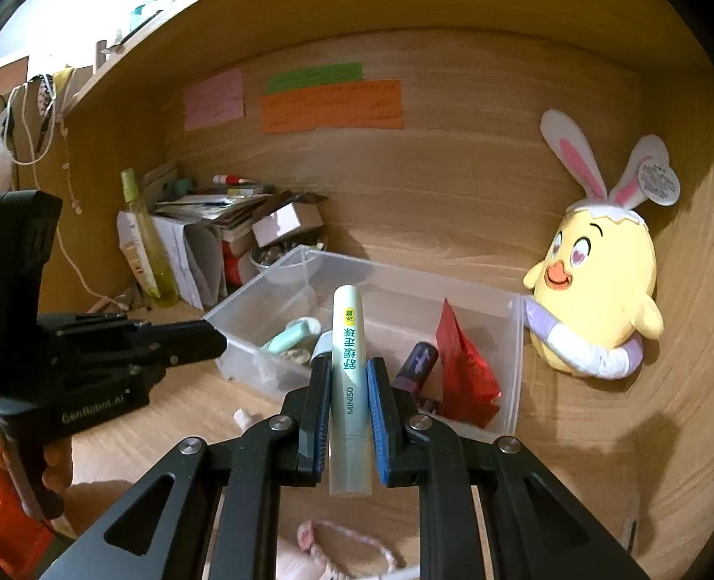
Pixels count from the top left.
**Question:** the depth at the spot at pixel (367,512)? Use inches.
**Answer:** Approx. 6.4 inches.

**Question:** Need depth of the spot at pixel (240,266) from the camera. Use inches.
**Answer:** Approx. 15.1 inches.

**Question:** More than 30 inches between the camera and the spot at pixel (291,311)?
**Answer:** No.

**Question:** what depth is the spot at pixel (294,273) at
Use inches.
**Answer:** Approx. 13.4 inches.

